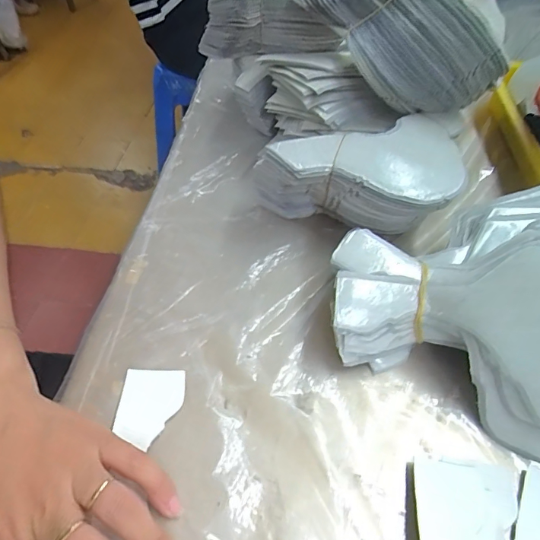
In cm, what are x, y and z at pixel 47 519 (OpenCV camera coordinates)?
(-10.3, 11.5, 19.6)

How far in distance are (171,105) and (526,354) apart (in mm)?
1169

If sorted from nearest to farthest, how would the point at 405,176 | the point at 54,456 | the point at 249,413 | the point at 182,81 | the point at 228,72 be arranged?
1. the point at 54,456
2. the point at 249,413
3. the point at 405,176
4. the point at 228,72
5. the point at 182,81

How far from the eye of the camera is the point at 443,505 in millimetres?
229

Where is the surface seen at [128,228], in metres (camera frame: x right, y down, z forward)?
(-0.512, -0.150, 1.530)

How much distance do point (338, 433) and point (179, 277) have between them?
0.167 metres

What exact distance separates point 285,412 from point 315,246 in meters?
0.144

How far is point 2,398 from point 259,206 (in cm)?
24.5

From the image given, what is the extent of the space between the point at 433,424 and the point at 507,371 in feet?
0.182

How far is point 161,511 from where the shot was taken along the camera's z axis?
0.228 meters

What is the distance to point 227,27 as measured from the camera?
40.8 cm

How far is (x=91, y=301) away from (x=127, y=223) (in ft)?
1.213

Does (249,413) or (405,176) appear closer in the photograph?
(249,413)

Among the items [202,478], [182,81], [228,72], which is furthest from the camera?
[182,81]

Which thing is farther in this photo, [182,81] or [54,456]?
[182,81]

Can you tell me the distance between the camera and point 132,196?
4.936 feet

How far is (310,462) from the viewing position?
24.9cm

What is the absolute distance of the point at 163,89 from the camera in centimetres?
115.6

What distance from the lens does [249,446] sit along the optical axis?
25.5 cm

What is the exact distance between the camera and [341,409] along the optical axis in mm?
270

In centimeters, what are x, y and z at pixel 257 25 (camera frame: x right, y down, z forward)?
(-1.2, -23.8, 41.3)

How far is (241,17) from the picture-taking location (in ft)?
1.310

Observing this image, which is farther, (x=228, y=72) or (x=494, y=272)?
(x=228, y=72)
